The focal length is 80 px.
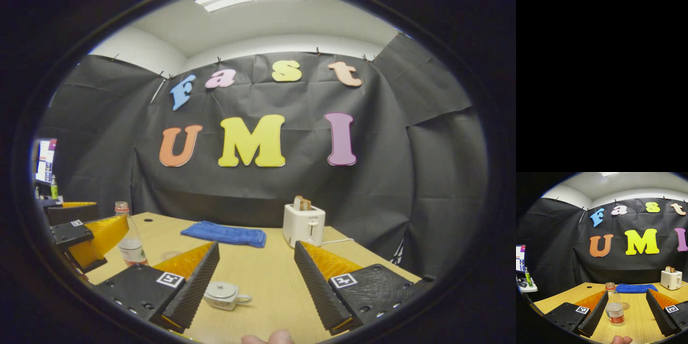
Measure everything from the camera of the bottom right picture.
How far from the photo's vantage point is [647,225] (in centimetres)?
62.2

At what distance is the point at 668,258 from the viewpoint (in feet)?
1.652

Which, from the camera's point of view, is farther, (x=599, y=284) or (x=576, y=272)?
(x=576, y=272)

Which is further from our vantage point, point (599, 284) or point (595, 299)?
point (599, 284)

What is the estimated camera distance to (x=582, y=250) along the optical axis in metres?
0.939

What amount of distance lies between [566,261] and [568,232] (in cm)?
44.8

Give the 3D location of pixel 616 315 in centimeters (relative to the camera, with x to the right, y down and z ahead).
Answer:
(2.2, 19.7, 16.7)

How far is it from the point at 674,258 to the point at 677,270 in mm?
143

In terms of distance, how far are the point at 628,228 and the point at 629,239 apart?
0.515 feet

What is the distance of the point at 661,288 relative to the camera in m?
0.405

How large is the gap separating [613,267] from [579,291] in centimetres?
41.2

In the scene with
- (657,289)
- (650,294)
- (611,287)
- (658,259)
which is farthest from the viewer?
(658,259)

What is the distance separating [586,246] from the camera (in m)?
0.931

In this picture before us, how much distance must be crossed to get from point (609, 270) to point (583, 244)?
1.649ft

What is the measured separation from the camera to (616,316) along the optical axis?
16.7 cm

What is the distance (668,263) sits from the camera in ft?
1.650

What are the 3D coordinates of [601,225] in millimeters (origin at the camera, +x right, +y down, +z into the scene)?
(-41, -477, 918)

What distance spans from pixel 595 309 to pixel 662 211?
1128mm

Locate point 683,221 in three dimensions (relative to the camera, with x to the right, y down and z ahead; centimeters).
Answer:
(87.2, -53.0, 39.7)

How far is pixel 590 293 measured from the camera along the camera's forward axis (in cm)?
53.6

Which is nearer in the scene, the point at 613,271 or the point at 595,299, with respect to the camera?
the point at 595,299

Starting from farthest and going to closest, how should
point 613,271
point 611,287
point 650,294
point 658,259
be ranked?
point 613,271, point 658,259, point 611,287, point 650,294

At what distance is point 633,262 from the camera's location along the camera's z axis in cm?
64.7
